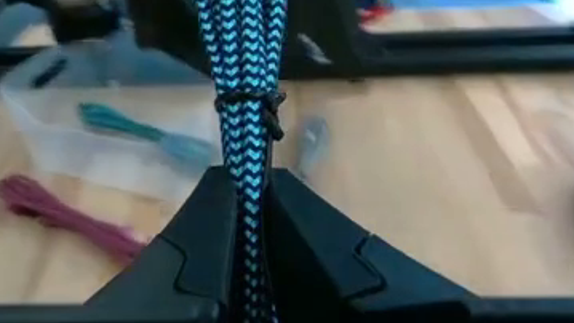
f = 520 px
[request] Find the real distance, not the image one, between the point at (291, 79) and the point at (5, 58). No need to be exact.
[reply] 334mm
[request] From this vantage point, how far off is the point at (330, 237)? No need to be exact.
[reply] 77mm
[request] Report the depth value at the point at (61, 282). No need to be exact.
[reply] 340mm
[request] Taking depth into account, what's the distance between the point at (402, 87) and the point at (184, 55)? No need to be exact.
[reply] 367mm
